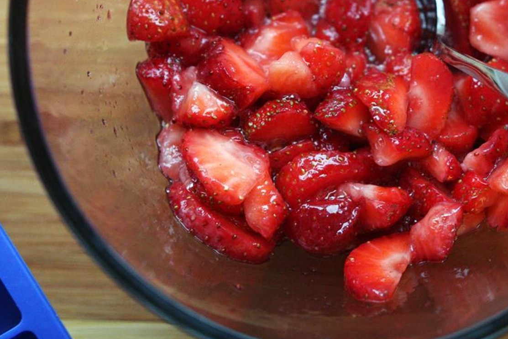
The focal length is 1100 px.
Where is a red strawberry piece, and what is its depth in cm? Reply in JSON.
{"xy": [217, 228], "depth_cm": 31.4}
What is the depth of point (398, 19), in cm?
35.2
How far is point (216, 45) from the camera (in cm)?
33.3
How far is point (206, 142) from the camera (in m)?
0.322
